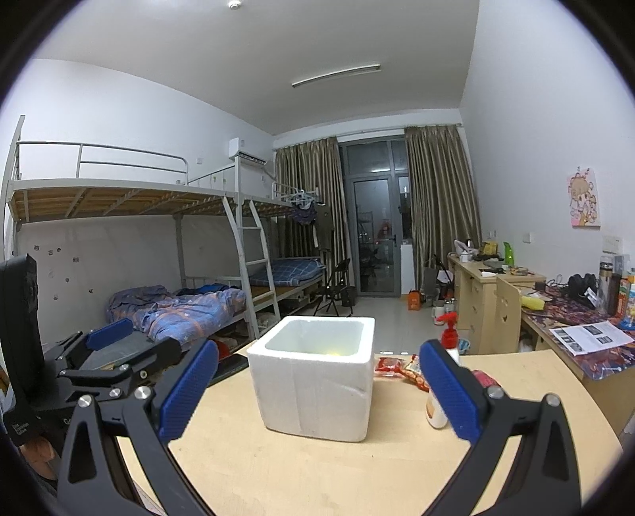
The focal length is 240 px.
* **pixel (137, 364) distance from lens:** 0.11m
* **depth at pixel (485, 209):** 2.48m
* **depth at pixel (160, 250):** 2.09m
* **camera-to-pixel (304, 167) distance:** 3.72m
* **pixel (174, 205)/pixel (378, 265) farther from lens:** pixel (378, 265)
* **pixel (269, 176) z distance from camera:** 3.82m
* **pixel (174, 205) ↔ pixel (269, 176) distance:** 2.31m
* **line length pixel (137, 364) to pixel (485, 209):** 3.35m
